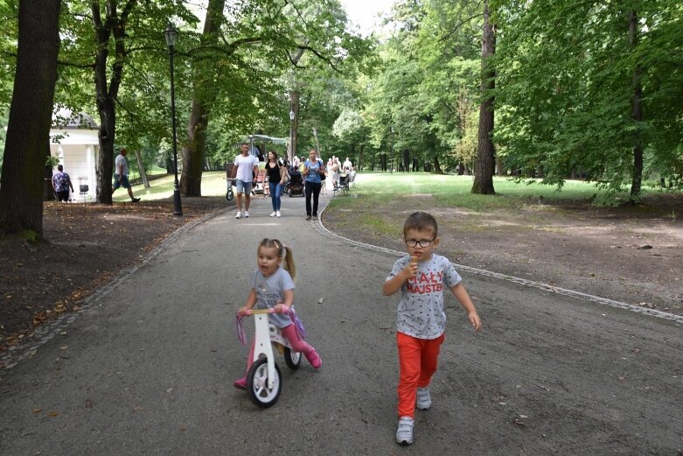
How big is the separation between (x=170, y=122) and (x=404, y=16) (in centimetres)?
2417

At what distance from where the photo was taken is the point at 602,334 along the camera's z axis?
4910 mm

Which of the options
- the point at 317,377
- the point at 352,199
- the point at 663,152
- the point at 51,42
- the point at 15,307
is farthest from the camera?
the point at 352,199

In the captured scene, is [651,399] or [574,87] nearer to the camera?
[651,399]

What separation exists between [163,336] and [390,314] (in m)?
2.49

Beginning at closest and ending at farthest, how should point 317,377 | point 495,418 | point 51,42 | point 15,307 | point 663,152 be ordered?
point 495,418, point 317,377, point 15,307, point 51,42, point 663,152

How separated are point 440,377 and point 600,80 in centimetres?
1479

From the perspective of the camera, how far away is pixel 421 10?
28.0m

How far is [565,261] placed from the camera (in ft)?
27.3

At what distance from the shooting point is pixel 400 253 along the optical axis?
9000mm

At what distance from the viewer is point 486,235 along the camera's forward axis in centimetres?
1095

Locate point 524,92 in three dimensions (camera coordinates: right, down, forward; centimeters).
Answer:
(642, -476, 1639)

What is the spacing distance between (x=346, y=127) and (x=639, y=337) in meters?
40.5

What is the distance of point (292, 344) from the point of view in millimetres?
3756

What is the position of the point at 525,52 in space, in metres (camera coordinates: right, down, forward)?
(7.05, -6.71, 17.89)

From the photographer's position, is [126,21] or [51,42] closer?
[51,42]

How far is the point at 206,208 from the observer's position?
16781 mm

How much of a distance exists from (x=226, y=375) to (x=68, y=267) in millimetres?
4688

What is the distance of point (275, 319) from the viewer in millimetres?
3691

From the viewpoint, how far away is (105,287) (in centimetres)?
670

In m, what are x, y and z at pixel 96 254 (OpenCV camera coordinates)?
(-4.37, 0.47, 8.32)

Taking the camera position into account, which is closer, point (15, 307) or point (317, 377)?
point (317, 377)

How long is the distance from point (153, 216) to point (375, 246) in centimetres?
744
